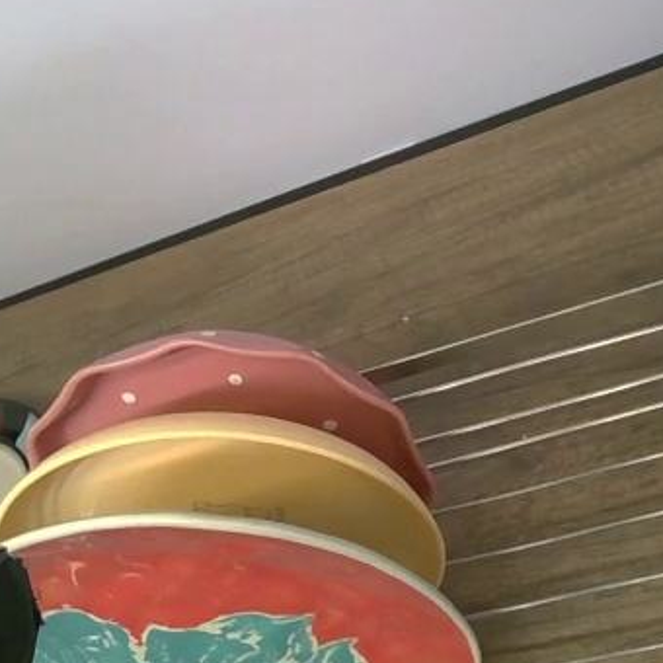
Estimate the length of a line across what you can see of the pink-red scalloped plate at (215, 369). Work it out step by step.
Physical span ≈ 14.9 cm
Edge pixels: (62, 391), (405, 423)
Span in pixels = √((405 − 62)² + (423 − 391)²) = 344 px
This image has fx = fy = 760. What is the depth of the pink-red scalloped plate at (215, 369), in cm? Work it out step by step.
Distance = focal length × physical span ÷ span in pixels = 760 × 14.9 ÷ 344 = 32.9 cm
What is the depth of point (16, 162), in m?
0.638
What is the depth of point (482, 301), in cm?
52.7
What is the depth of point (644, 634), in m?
0.370
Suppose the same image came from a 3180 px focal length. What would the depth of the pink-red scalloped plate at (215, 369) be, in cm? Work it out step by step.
Distance = focal length × physical span ÷ span in pixels = 3180 × 14.9 ÷ 344 = 137.7 cm
